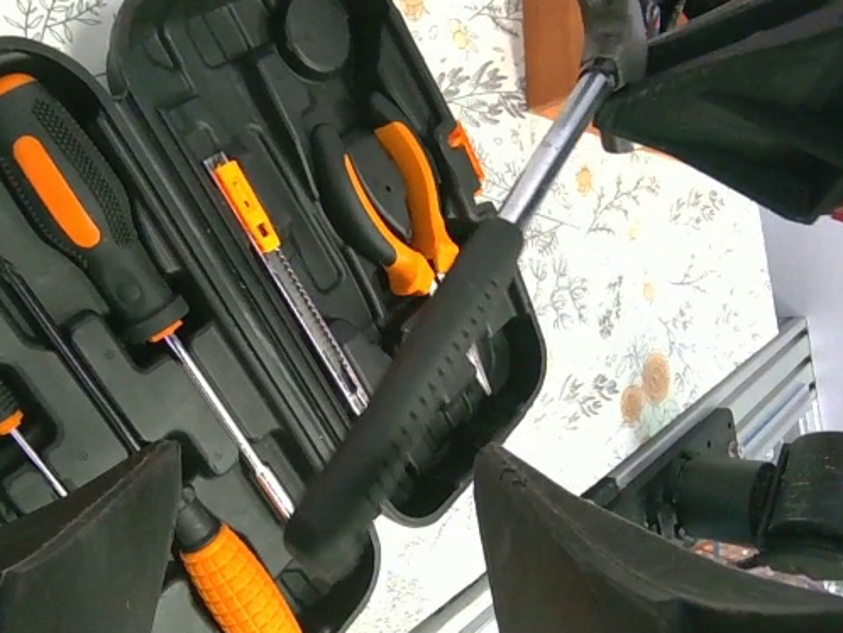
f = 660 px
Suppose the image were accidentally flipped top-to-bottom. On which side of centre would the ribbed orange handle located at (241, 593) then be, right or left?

left

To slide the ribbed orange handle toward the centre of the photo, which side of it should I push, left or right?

left

